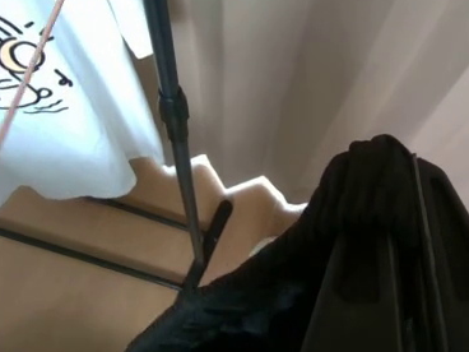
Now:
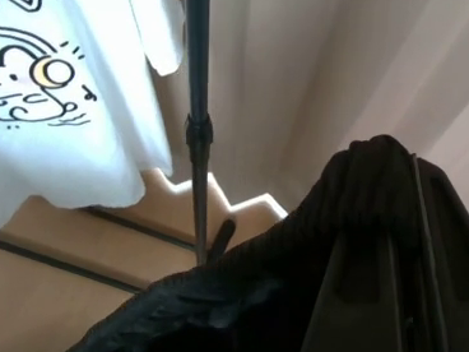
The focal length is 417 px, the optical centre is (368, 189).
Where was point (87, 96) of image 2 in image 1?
[61, 81]
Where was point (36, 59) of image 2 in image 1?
[0, 41]
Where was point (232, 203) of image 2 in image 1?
[227, 185]
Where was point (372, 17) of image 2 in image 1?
out of view
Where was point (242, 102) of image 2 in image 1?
[227, 82]
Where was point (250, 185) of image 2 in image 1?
[241, 165]
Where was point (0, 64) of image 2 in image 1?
out of view
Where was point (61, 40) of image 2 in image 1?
[26, 20]
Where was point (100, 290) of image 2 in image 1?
[98, 273]
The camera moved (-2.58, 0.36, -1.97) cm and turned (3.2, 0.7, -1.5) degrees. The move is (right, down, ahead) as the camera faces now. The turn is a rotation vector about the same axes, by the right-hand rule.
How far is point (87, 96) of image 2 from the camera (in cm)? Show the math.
In image 1: (61, 81)
Lens distortion: too large to triangulate
Depth ~ 61.9 cm
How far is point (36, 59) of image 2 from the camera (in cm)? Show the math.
In image 1: (0, 41)
Lens distortion: too large to triangulate
Depth ~ 53.4 cm
